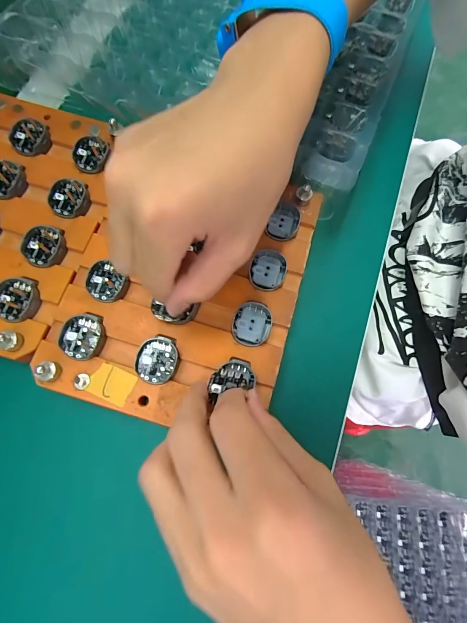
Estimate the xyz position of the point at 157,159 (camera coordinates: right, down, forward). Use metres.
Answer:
(-0.031, -0.061, 0.125)

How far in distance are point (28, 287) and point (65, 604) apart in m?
0.46

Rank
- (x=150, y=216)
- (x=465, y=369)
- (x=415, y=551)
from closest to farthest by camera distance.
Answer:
(x=150, y=216) < (x=465, y=369) < (x=415, y=551)

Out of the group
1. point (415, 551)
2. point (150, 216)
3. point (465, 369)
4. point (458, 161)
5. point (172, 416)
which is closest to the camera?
point (150, 216)

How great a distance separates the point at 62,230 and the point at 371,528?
56.7 centimetres

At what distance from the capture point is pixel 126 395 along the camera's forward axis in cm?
19.0

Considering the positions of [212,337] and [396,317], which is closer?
[212,337]

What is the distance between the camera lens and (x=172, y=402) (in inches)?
7.49

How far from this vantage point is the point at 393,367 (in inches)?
13.68

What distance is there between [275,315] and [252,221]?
83mm

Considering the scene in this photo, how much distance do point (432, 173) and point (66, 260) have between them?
41.7 centimetres

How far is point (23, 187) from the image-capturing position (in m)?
0.23

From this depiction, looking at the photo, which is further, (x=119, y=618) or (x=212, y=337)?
(x=119, y=618)

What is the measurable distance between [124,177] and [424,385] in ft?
1.21

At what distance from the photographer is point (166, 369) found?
193mm

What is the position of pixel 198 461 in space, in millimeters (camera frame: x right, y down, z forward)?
(-14, 61, 126)

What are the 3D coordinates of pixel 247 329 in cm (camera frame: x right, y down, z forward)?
(0.9, 1.2, 20.4)

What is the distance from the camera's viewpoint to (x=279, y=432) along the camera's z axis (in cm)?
15.1

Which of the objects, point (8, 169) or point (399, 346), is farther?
point (399, 346)

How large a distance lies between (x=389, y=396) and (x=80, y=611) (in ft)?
1.59

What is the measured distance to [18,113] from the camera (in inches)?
9.62

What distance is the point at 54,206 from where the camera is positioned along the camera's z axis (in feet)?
0.72

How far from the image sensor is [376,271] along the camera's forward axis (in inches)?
9.49
